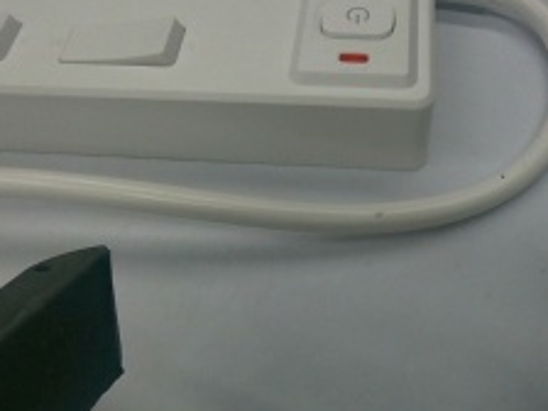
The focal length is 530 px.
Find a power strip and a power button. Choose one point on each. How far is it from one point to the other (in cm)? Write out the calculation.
Power strip: pixel (209, 47), depth ≈ 13.3 cm
Power button: pixel (355, 15), depth ≈ 13.2 cm
Gap across the image ≈ 3.7 cm
Depth gap = 13.3 - 13.2 = 0.1 cm
Total distance = √(gap across the image² + depth gap²) = √(3.7² + 0.1²) = 3.7 cm
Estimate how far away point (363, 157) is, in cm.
13.8
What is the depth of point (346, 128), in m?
0.129
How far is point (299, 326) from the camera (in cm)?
12.3
